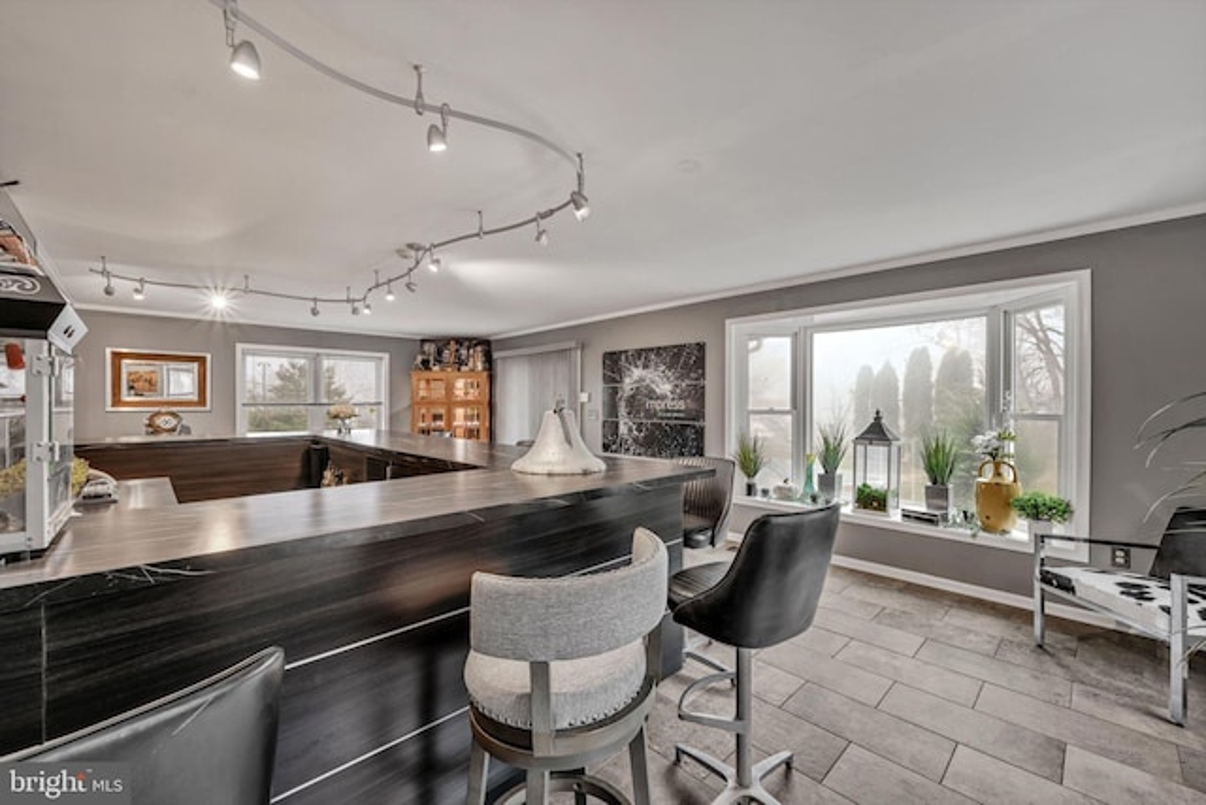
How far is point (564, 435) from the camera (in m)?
2.158
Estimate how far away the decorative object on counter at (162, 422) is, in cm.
429.7
